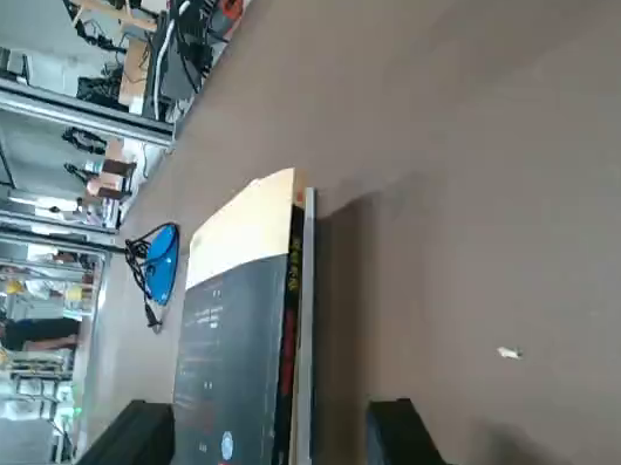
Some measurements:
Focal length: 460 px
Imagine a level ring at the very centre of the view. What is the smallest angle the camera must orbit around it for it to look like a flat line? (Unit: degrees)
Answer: 27
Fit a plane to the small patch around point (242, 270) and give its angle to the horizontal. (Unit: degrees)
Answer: 6
